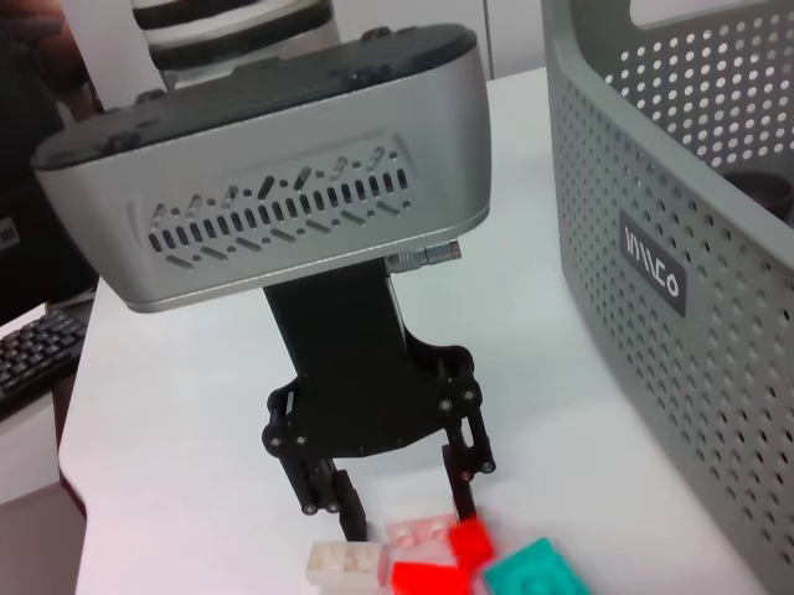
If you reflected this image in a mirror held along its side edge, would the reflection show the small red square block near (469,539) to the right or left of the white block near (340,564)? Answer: left
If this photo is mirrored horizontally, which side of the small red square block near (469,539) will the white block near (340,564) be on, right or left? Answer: right
